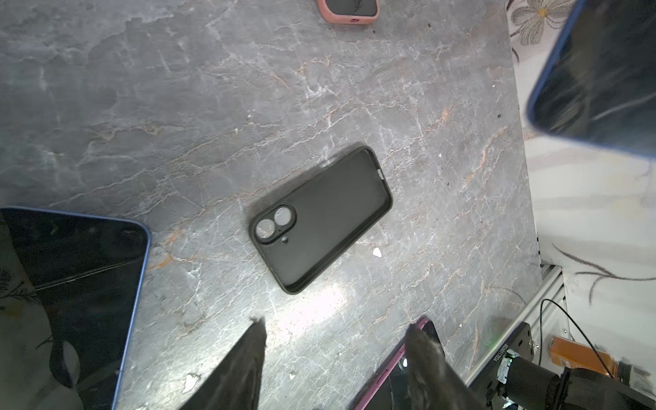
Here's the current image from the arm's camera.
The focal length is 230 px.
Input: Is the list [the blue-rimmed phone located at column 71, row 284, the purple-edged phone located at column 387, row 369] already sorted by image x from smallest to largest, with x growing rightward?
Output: Yes.
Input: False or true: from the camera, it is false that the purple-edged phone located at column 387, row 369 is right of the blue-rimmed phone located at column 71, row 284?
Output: False.
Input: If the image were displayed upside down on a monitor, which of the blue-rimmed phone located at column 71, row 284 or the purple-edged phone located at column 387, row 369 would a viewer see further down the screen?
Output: The blue-rimmed phone.
